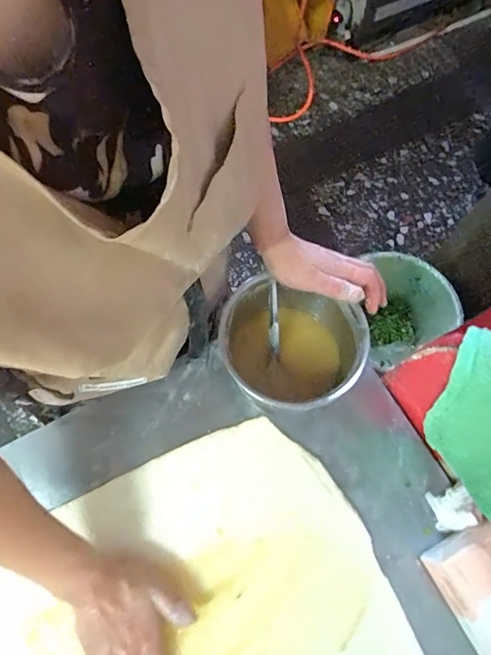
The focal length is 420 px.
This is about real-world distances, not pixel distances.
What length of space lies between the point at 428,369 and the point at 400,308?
0.842 meters

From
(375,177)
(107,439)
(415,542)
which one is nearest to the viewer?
(415,542)

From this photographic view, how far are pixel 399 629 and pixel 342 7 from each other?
76.83 inches

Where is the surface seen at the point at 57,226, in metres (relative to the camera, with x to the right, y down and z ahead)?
(-0.098, -0.053, 0.221)

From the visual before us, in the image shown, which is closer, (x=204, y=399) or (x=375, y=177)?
(x=204, y=399)

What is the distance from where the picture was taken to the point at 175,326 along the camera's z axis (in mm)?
449

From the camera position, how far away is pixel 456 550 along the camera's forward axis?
423mm

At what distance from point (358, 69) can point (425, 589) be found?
1.908 m

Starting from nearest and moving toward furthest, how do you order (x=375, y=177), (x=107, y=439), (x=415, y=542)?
(x=415, y=542)
(x=107, y=439)
(x=375, y=177)

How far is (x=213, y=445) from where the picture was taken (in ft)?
1.656

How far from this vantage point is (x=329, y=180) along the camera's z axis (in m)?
1.617

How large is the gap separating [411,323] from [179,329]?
933 millimetres

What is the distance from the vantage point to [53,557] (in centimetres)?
36.1

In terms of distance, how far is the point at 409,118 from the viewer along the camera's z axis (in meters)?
1.772

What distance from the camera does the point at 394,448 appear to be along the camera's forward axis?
514 mm

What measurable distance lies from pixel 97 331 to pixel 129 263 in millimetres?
50

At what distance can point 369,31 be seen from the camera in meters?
1.744

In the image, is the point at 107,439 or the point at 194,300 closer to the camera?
the point at 194,300

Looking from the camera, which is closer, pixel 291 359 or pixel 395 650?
pixel 395 650

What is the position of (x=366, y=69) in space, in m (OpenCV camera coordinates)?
(0.500, -1.064, 1.762)

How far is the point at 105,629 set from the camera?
15.85 inches

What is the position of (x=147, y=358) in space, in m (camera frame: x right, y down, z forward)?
(-0.101, 0.032, 0.437)

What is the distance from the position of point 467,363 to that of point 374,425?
0.191 m
